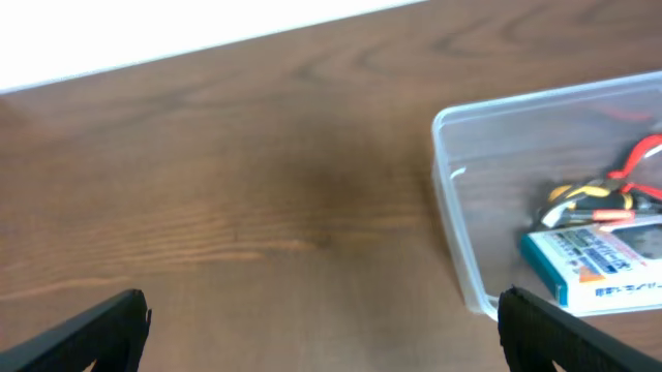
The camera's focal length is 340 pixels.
Please say if the box at (x=520, y=144) is on the left or right of the tool.
Right.
The box at (x=520, y=144): still ahead of the fingertips after they advance 0.2 m in the direction they face?
Yes.
